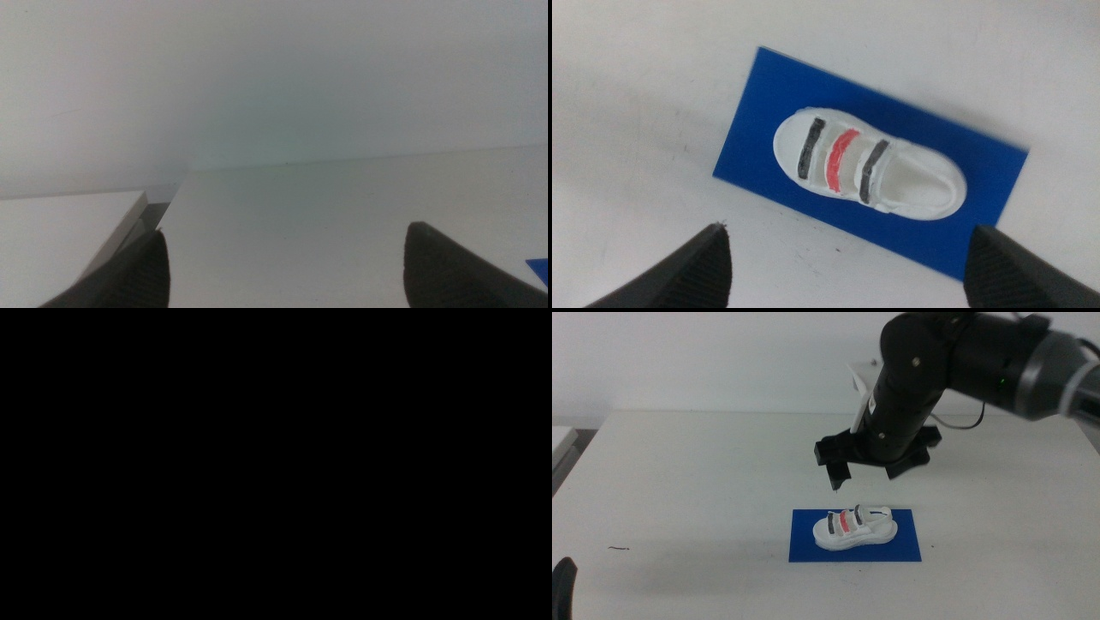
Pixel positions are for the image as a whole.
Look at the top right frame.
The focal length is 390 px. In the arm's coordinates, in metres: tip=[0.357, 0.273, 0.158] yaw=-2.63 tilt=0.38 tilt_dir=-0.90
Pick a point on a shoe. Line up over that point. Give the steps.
Shoe: pixel (864, 167)
Spot straight below the gripper: (849, 209)
Gap right in the picture ≈ 0.009 m
Gap up in the picture ≈ 0.029 m
Picture right, in the arm's axes = (cos(yaw), sin(yaw)) = (cos(-2.63), sin(-2.63)) = (-0.872, -0.490)
Picture up, in the arm's axes = (-sin(yaw), cos(yaw)) = (0.490, -0.872)
Move = gap right * picture right + gap up * picture up = 0.009 * (-0.872, -0.490) + 0.029 * (0.490, -0.872) = (0.006, -0.030) m
Target = tip + move = (0.357, 0.273) + (0.006, -0.030) = (0.363, 0.243) m
Length of the move = sqrt(0.006^2 + (-0.030)^2) = 0.031 m
Lined up to begin with (within 0.02 m)? 0.031 >= 0.02, so no
